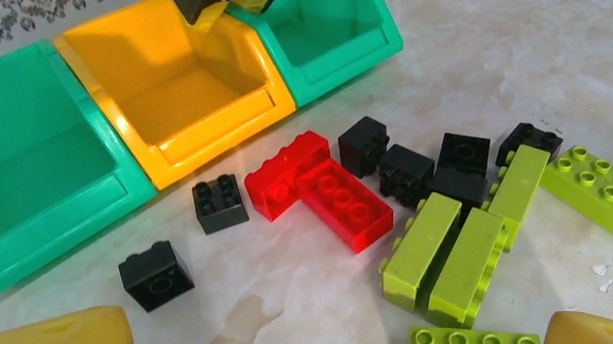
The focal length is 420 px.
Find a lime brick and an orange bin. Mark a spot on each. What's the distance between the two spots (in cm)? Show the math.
Lime brick: pixel (606, 193), depth: about 25.0 cm
Orange bin: pixel (183, 92), depth: about 40.2 cm
Offset in the image plane: about 32.3 cm
Depth offset = 40.2 - 25.0 = 15.2 cm
Distance = sqrt(offset in the image plane^2 + depth offset^2) = sqrt(32.3^2 + 15.2^2) = 35.7 cm
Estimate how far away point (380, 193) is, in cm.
29.8
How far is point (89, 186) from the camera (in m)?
0.26
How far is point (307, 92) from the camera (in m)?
0.33
